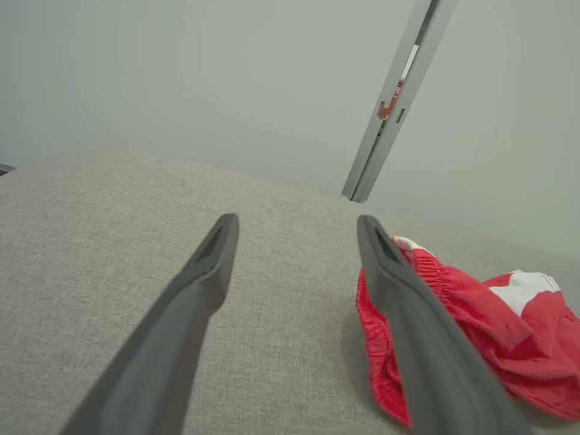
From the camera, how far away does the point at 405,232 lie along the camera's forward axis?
425 mm

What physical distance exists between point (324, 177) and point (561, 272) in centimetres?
51.2

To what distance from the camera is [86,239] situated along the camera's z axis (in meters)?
0.262

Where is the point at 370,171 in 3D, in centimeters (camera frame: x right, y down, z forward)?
(21.2, -12.2, 77.6)

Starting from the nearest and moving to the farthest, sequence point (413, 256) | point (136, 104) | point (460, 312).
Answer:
1. point (460, 312)
2. point (413, 256)
3. point (136, 104)

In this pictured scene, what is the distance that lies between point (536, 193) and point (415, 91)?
1.503ft

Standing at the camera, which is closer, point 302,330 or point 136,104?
point 302,330

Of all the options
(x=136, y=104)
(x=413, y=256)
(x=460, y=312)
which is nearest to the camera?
(x=460, y=312)

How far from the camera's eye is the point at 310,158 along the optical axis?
75.7cm

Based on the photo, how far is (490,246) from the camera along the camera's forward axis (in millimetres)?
477

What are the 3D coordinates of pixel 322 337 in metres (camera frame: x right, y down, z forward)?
(0.026, 0.096, 0.239)

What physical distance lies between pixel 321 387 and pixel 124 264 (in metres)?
0.185

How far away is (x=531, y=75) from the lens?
0.635m

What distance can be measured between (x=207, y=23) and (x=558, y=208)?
1028 mm

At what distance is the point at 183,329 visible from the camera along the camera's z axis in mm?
67

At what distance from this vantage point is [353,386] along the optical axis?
21.4cm

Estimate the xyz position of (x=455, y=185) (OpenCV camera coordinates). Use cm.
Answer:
(44.2, -8.5, 78.1)

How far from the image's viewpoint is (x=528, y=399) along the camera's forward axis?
0.207 meters

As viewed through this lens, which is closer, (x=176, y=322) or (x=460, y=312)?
(x=176, y=322)

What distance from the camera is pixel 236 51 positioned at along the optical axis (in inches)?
25.04

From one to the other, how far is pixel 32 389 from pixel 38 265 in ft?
0.340

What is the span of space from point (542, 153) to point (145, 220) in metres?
0.912

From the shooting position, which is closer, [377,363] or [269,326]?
[377,363]
